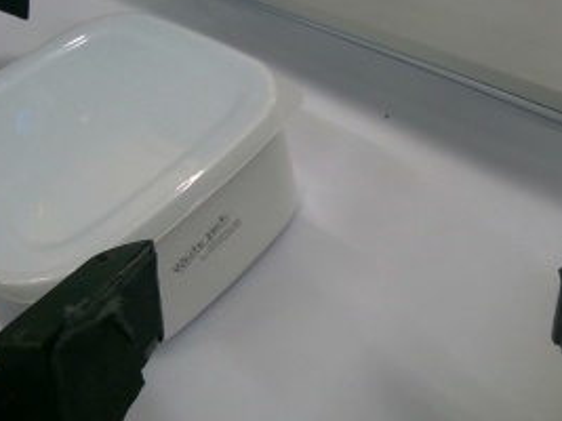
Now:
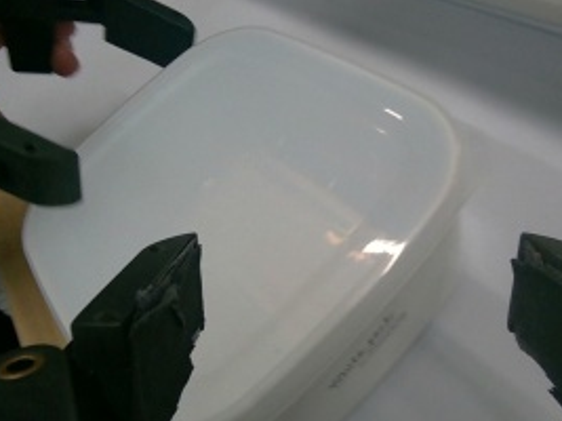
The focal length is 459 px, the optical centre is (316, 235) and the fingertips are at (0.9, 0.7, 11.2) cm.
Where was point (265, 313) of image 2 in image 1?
[114, 201]
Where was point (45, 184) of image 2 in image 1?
out of view
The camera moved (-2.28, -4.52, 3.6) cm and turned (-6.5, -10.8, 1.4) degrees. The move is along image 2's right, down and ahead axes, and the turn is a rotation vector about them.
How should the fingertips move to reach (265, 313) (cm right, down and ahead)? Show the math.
Match in image 1: (114, 201)
Lens distortion: small
Corrected for the turn = (114, 201) rotated by (6.5, 10.8, -1.4) degrees = (207, 155)
Disparity in y = 155 - 313 = -158 px
Pixels from centre = 155 - 235 = -80 px
Depth = (focal length * move down - pixels from centre * move ahead) / disparity = (459 * (-4.52) - (-80) * 3.6) / (-158) = (-2074.68 - (-288)) / (-158) = -1786.68 / (-158) = 11.3 cm
Right of the camera = (x - centre x) * depth / focal length = (265 - 316) * 11.3 / 459 = -1.3 cm
Down from the camera = (y - centre y) * depth / focal length = (313 - 235) * 11.3 / 459 = 1.9 cm
Offset = (right, down, depth) - fingertips = (-1.3, 1.9, 11.3) - (0.9, 0.7, 11.2) = (-2.2, 1.2, 0.1) cm
Between the fingers? maybe
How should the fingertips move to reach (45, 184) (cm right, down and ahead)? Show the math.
Match in image 1: out of view, so can't triangulate
Estimated depth ≈ 13.0 cm
Right of the camera = (x - centre x) * depth / focal length = (45 - 316) * 13.0 / 459 = -7.7 cm
Down from the camera = (y - centre y) * depth / focal length = (184 - 235) * 13.0 / 459 = -1.4 cm
Offset = (right, down, depth) - fingertips = (-7.7, -1.4, 13.0) - (0.9, 0.7, 11.2) = (-8.6, -2.1, 1.8) cm
Between the fingers? no
